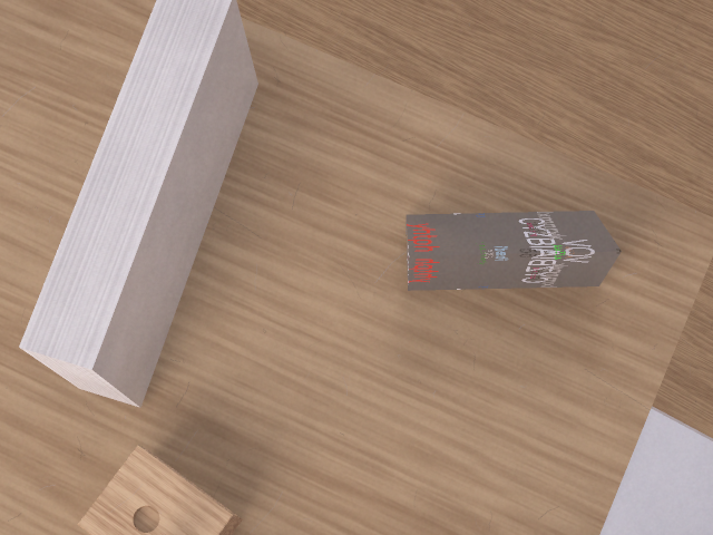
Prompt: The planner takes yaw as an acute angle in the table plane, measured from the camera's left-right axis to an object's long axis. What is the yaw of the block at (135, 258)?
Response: 73 degrees

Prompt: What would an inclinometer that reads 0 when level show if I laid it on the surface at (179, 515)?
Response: 0 degrees

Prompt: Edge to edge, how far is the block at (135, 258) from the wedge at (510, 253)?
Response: 10.9 cm

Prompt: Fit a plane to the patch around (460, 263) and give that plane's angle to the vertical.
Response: 0 degrees

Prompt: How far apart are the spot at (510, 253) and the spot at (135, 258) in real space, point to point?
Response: 19.1 cm

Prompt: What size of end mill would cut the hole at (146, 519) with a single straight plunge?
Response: 1.4 cm

